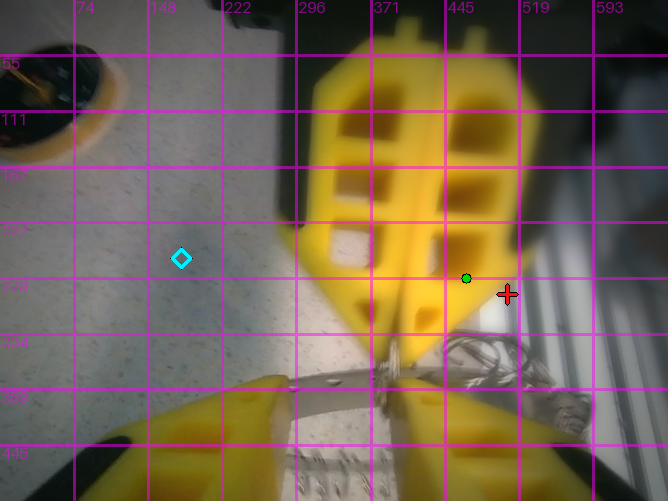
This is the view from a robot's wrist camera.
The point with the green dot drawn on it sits 0.080 m from the camera.
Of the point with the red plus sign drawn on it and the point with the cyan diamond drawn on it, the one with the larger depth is the point with the cyan diamond drawn on it.
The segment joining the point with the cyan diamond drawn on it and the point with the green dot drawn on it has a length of 0.320 m.
